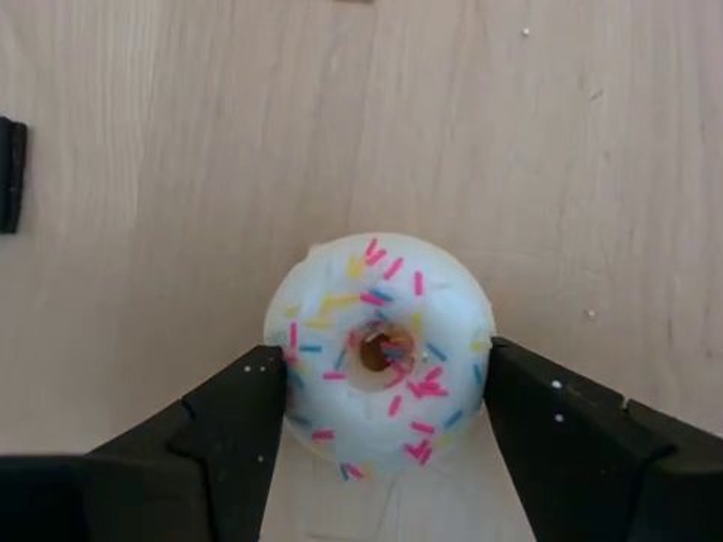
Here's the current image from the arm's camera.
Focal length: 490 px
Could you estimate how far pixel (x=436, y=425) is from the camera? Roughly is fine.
Roughly 10 centimetres.
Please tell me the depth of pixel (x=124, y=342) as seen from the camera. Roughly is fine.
The depth is 10 centimetres.
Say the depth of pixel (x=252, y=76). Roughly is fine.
About 10 centimetres from the camera.
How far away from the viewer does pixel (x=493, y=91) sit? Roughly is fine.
I'd say 10 centimetres.
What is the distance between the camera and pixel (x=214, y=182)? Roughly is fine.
Roughly 10 centimetres from the viewpoint.
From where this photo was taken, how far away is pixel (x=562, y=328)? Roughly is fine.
It's about 11 centimetres away.
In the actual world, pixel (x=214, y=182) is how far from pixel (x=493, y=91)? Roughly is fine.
The distance is about 6 centimetres.
